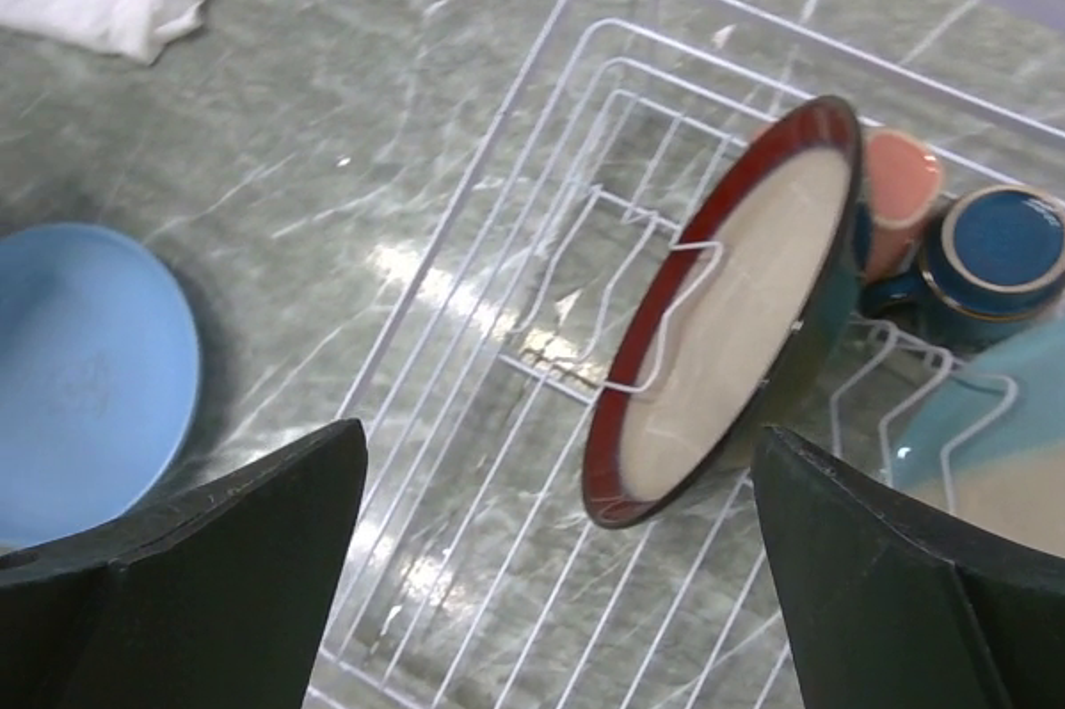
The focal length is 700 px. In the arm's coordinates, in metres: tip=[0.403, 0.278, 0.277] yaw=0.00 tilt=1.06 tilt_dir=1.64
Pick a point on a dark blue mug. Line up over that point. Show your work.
Dark blue mug: at (994, 265)
Where the gripper would land: (620, 460)
Error right in the picture: about 0.164 m
Error up in the picture: about 0.082 m
Picture right, in the arm's axes = (cos(yaw), sin(yaw)) = (cos(0.00), sin(0.00)) = (1.000, 0.000)
Picture up, in the arm's axes = (-sin(yaw), cos(yaw)) = (0.000, 1.000)
Move = error right * picture right + error up * picture up = 0.164 * (1.000, 0.000) + 0.082 * (0.000, 1.000) = (0.164, 0.082) m
Target = tip + move = (0.403, 0.278) + (0.164, 0.082) = (0.567, 0.360) m
Length of the move = sqrt(0.164^2 + 0.082^2) = 0.183 m
Lined up before moving (within 0.02 m)? 0.183 >= 0.02, so no
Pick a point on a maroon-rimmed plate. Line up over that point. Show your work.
Maroon-rimmed plate: at (749, 240)
Where the gripper would land: (620, 460)
Error right in the picture: about 0.063 m
Error up in the picture: about 0.103 m
Picture right, in the arm's axes = (cos(yaw), sin(yaw)) = (cos(0.00), sin(0.00)) = (1.000, 0.000)
Picture up, in the arm's axes = (-sin(yaw), cos(yaw)) = (0.000, 1.000)
Move = error right * picture right + error up * picture up = 0.063 * (1.000, 0.000) + 0.103 * (0.000, 1.000) = (0.063, 0.103) m
Target = tip + move = (0.403, 0.278) + (0.063, 0.103) = (0.466, 0.381) m
Length of the move = sqrt(0.063^2 + 0.103^2) = 0.121 m
Lined up before moving (within 0.02 m)? 0.121 >= 0.02, so no
